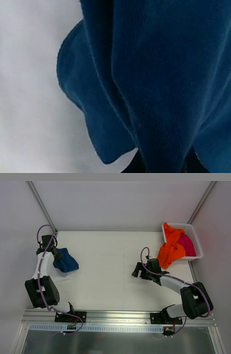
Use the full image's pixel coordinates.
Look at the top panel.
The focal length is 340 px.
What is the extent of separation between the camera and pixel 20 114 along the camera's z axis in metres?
0.276

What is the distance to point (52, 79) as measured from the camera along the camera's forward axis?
26.9 centimetres

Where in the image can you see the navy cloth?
(187, 38)

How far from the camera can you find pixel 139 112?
10.6 centimetres

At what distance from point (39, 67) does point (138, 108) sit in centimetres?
17.4

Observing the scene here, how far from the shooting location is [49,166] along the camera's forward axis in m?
0.286

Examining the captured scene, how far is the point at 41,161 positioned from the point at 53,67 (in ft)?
0.257

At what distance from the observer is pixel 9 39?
263mm

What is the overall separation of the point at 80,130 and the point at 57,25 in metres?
0.082

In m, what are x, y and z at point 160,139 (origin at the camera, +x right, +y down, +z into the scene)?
(0.014, 0.016, 0.104)

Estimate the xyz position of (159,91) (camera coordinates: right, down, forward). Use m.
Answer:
(0.014, 0.002, 0.109)

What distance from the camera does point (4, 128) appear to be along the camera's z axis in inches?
11.01

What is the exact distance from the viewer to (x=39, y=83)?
27.0 cm

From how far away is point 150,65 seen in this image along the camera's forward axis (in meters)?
0.108

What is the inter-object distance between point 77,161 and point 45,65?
0.264 feet
